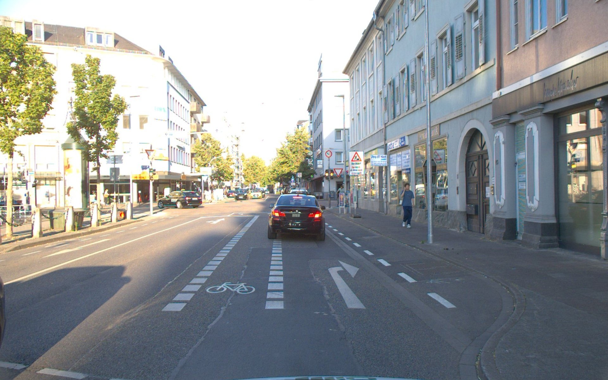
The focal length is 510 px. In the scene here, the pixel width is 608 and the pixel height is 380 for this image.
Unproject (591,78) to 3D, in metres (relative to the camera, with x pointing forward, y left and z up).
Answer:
(9.96, -5.51, 2.01)

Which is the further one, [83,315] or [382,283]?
[382,283]

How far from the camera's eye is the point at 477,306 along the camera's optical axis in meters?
6.90

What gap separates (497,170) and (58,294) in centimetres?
1157

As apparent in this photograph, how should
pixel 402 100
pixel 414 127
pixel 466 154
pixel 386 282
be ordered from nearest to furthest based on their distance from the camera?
pixel 386 282, pixel 466 154, pixel 414 127, pixel 402 100

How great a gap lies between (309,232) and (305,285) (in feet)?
23.7

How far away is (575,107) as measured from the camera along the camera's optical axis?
11.2 m

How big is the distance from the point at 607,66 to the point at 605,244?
3246mm

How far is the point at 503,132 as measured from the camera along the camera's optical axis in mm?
13992

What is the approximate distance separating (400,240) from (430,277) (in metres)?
6.64

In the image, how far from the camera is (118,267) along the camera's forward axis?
35.3ft

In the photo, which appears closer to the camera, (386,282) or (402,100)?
(386,282)

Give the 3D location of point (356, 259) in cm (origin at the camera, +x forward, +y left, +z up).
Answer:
(1241, -116, -167)

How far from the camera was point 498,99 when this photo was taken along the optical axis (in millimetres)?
14216

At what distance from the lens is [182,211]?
4366cm

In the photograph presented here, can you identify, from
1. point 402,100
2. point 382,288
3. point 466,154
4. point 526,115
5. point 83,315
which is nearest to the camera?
point 83,315

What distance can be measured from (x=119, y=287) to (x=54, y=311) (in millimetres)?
1670

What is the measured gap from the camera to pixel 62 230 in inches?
893

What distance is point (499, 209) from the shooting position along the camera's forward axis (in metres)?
14.3

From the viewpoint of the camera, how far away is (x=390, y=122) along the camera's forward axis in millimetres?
28108

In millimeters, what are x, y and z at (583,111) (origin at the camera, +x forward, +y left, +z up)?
(11512, -6176, 1616)

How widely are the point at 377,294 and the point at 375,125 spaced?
25353 millimetres

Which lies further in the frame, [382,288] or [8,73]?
[8,73]
